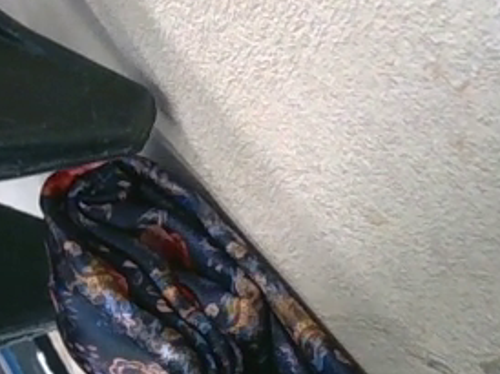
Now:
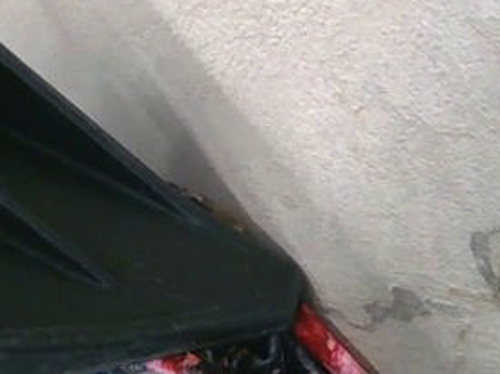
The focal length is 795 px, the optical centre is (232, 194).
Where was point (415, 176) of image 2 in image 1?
out of view
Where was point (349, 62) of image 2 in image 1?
[445, 16]
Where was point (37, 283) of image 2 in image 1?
moved
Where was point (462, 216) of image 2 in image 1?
out of view
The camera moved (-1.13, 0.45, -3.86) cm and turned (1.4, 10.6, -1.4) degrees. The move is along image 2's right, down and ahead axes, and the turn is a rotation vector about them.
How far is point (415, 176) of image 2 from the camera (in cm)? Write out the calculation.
Match in image 1: out of view, so can't triangulate
Depth by eye: about 12.2 cm
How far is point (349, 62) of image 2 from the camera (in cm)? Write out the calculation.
Match in image 1: (445, 16)
Lens distortion: small
With the camera's turn undone = (445, 16) rotated by (-1.4, -10.6, 1.4) degrees = (296, 45)
Shift in x = 296 - 349 = -53 px
Pixels from centre = 296 - 232 = 64 px
Depth = (focal length * move right - pixels from centre * move ahead) / shift = (795 * (-1.13) - 64 * (-3.86)) / (-53) = (-898.35 - (-247.04)) / (-53) = -651.31 / (-53) = 12.3 cm
